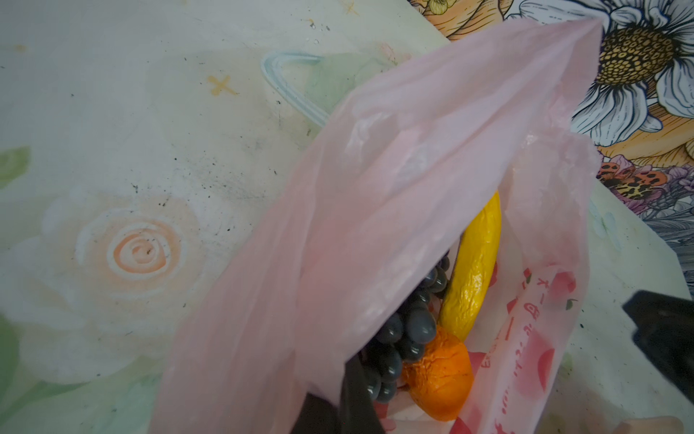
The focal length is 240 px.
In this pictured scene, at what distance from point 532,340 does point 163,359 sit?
0.22 metres

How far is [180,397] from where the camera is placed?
128 mm

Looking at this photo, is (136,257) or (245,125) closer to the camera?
(136,257)

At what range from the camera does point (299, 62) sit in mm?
250

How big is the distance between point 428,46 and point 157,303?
445 millimetres

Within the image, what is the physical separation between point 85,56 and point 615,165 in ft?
2.64

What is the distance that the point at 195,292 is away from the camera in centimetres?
15.2

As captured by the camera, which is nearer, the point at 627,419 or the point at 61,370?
the point at 61,370

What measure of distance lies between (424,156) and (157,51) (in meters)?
0.23

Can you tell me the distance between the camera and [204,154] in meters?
0.18

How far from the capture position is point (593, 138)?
46.7 cm

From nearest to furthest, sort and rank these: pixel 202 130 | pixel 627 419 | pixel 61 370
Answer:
pixel 61 370
pixel 202 130
pixel 627 419

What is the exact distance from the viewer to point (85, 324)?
0.13m

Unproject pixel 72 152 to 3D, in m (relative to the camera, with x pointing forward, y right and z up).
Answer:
(0.147, -0.161, 0.032)

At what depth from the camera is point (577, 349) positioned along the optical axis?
0.30m

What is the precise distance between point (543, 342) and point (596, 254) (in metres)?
0.38

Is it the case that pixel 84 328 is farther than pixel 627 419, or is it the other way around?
pixel 627 419

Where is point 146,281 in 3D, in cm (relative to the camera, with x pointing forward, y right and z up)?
(14.3, -11.3, -4.0)

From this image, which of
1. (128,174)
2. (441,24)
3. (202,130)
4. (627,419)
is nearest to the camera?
(128,174)

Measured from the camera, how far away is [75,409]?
117 millimetres

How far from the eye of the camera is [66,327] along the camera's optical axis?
124mm

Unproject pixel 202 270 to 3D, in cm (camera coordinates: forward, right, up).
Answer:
(15.7, -8.7, -3.7)

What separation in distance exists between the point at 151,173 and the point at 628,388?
582 millimetres
